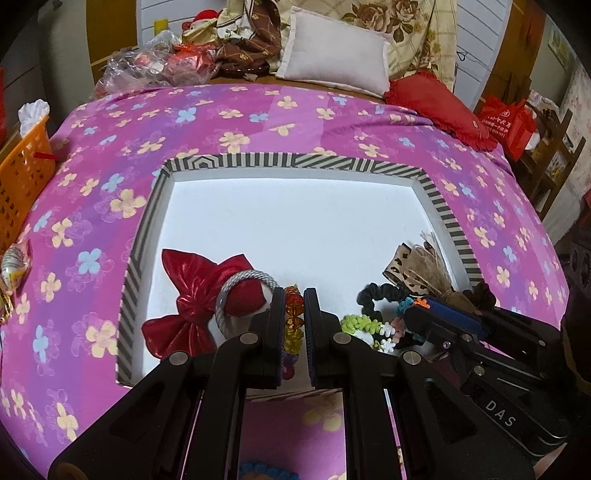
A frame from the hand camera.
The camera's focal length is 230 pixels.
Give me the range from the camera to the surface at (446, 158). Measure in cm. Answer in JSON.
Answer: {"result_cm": 38.9}
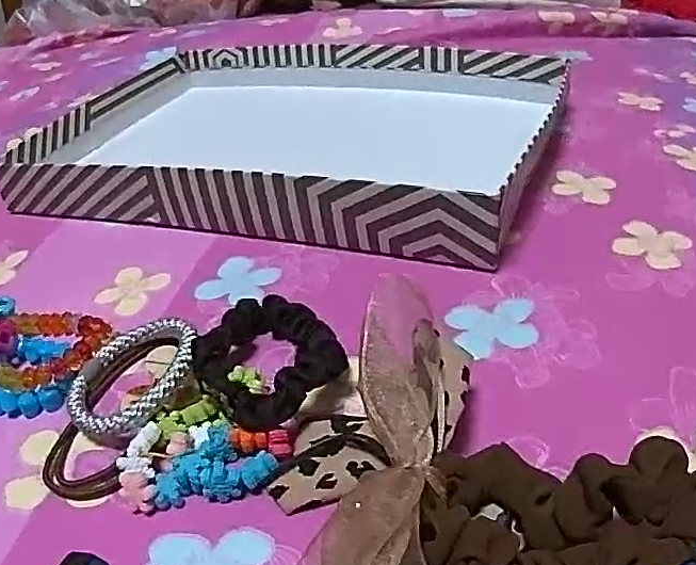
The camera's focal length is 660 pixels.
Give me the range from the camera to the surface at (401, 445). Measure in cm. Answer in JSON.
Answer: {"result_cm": 16.6}
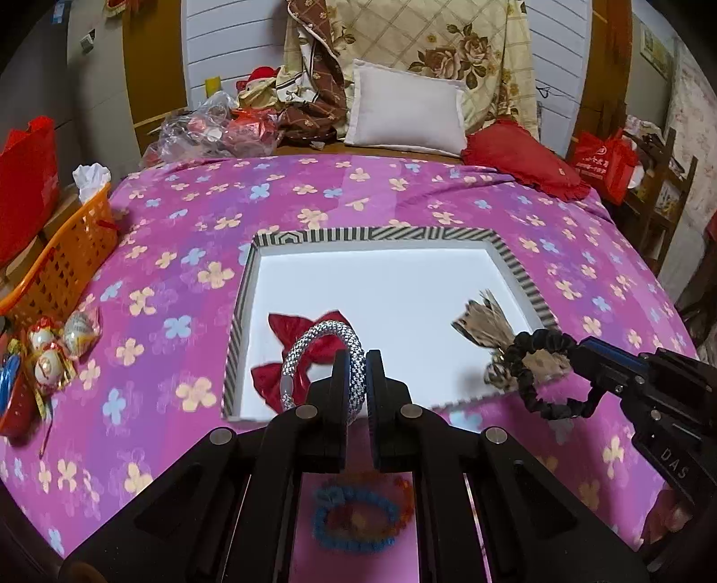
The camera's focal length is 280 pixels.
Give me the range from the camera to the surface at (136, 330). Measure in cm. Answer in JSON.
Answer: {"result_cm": 25.6}
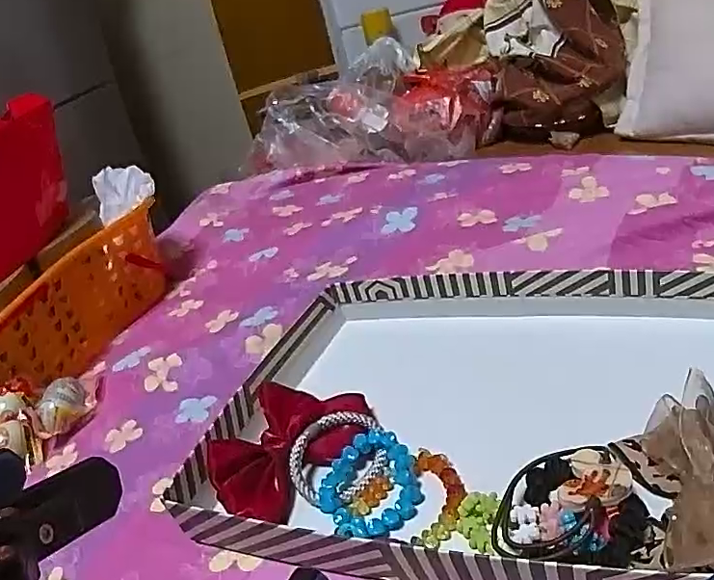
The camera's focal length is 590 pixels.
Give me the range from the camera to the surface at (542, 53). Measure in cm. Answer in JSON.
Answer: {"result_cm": 90.1}
